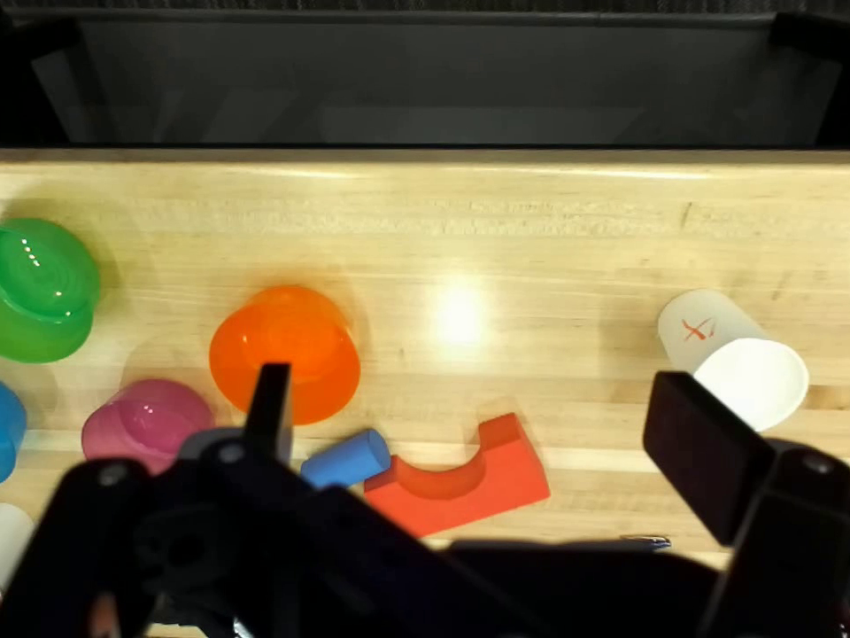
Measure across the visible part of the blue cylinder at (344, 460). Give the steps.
Actual size: about 3.7 cm
Edge pixels: (337, 444), (354, 483)
Apparent size = sqrt((354 - 337)^2 + (483 - 444)^2) = 43 px
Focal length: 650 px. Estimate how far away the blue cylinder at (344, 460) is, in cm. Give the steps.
Distance from the camera = focal length * actual size / apparent size = 650 * 3.7 / 43 = 55.9 cm
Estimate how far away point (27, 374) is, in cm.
58.1
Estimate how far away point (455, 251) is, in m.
0.494
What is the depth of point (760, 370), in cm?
42.6
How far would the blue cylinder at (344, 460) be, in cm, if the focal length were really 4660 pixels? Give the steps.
Distance from the camera = focal length * actual size / apparent size = 4660 * 3.7 / 43 = 401.0 cm
